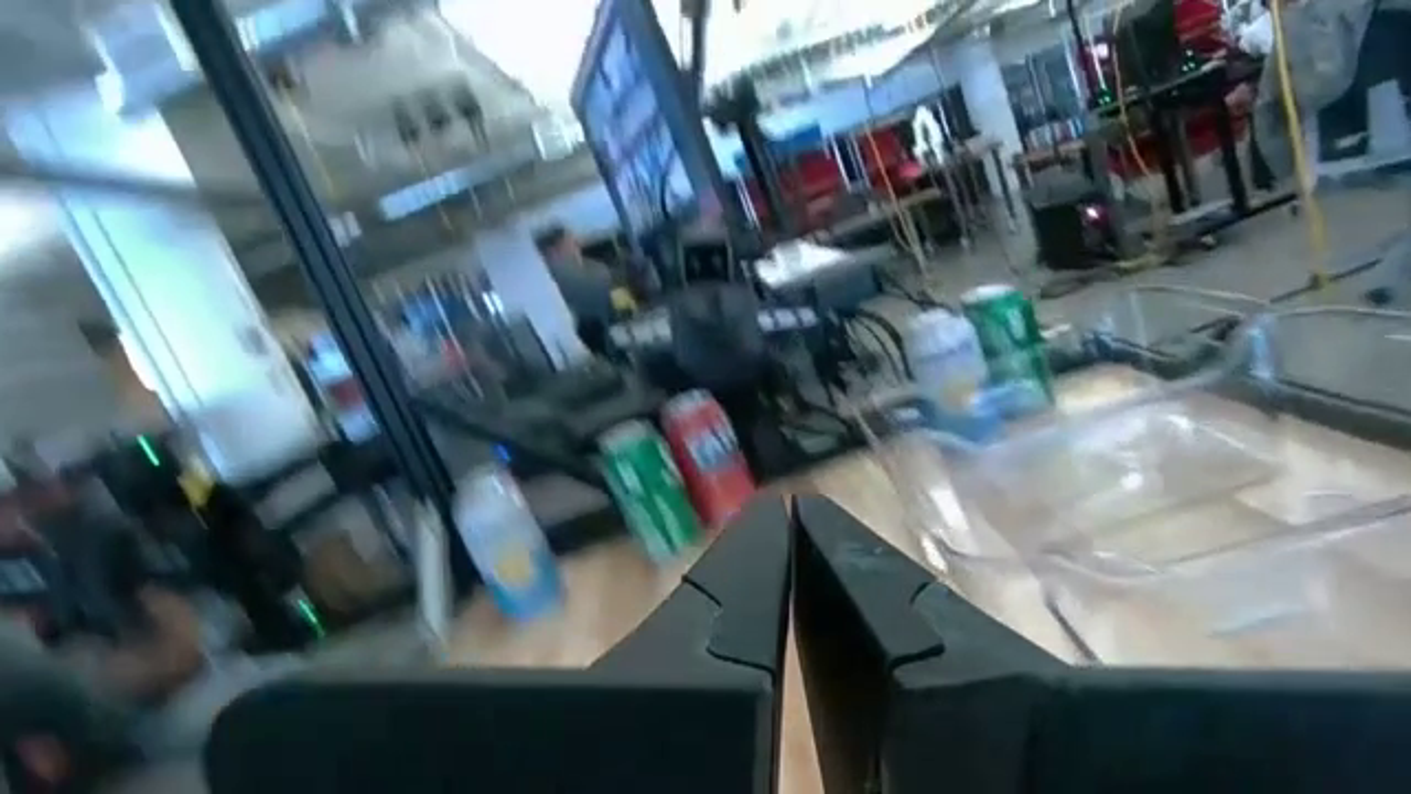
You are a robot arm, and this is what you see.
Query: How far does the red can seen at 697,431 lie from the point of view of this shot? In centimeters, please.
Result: The distance from the camera to the red can seen at 697,431 is 68.4 cm.
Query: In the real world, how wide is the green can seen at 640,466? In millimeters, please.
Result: A gripper closing on the green can seen at 640,466 needs an opening of about 63 mm.
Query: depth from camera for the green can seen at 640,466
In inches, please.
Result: The camera sees the green can seen at 640,466 at a depth of 25.6 in.
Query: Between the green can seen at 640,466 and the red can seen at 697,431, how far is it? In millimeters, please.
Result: The distance of the red can seen at 697,431 from the green can seen at 640,466 is about 68 mm.
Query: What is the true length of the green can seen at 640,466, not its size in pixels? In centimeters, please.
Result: The real-world length of the green can seen at 640,466 comes to approximately 13.2 cm.
